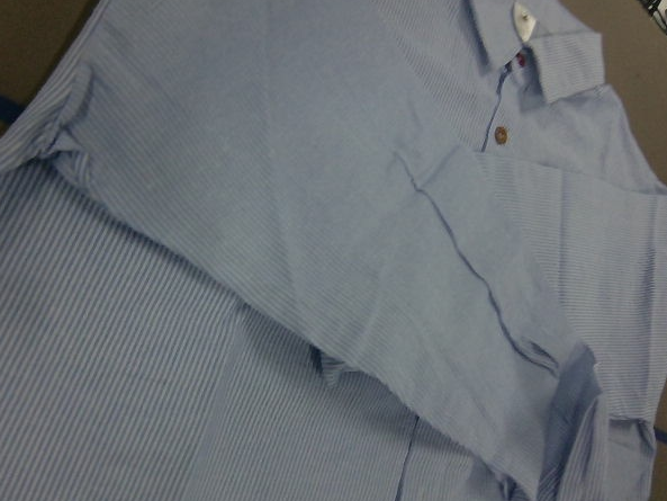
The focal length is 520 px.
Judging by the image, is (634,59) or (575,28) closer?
(575,28)

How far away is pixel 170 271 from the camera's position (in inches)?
9.27

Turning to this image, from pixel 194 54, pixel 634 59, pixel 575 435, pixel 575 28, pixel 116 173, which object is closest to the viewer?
pixel 116 173

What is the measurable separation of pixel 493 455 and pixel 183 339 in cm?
21.0

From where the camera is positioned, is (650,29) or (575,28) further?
(650,29)

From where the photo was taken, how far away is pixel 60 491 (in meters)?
0.205

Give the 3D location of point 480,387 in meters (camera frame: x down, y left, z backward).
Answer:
(0.087, -0.093, -0.332)

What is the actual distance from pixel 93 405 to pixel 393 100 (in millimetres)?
232

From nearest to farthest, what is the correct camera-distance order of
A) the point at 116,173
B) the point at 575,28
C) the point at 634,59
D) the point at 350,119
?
1. the point at 116,173
2. the point at 350,119
3. the point at 575,28
4. the point at 634,59

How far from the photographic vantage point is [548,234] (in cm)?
39.3

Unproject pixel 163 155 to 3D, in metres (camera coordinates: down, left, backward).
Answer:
(-0.043, 0.077, -0.236)

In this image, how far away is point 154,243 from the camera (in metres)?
0.234

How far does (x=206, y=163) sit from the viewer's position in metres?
0.248

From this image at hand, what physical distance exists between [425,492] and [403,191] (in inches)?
7.02

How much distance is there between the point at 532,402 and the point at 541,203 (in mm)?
144

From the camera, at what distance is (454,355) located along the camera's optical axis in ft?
1.055

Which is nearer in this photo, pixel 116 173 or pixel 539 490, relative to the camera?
pixel 116 173

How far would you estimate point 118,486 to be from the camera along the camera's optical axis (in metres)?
0.217

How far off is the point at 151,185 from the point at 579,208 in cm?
33.5

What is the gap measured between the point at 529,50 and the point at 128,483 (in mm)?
389

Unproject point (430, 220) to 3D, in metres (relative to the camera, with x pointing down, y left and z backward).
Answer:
(-0.019, -0.060, -0.324)

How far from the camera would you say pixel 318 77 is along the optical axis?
0.950 feet

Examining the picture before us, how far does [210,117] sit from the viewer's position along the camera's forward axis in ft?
0.825
